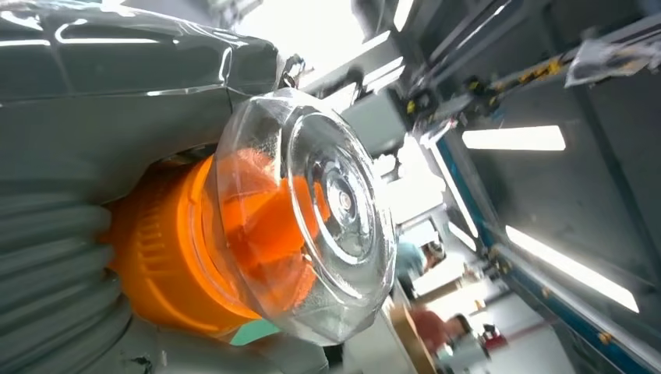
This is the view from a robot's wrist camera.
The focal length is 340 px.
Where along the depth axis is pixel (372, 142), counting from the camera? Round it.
134 cm

